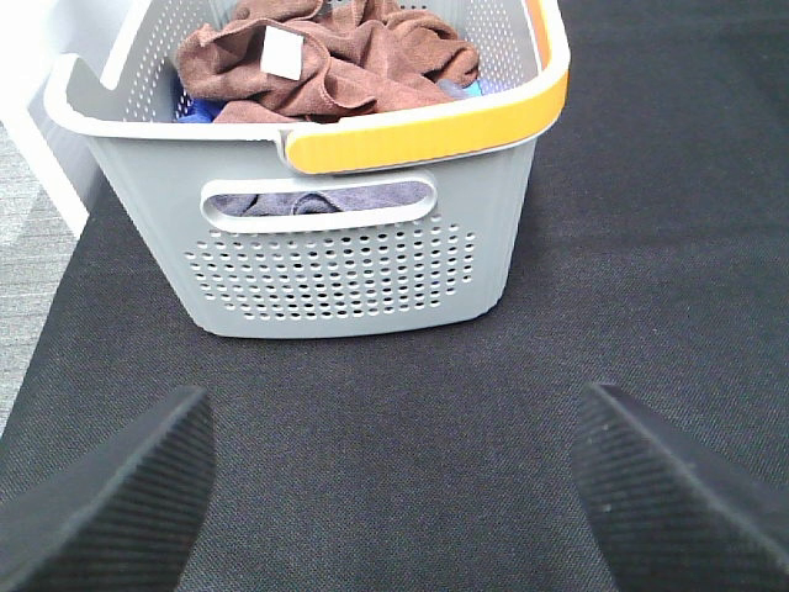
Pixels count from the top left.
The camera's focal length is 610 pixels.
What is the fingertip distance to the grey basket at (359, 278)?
About 10 inches.
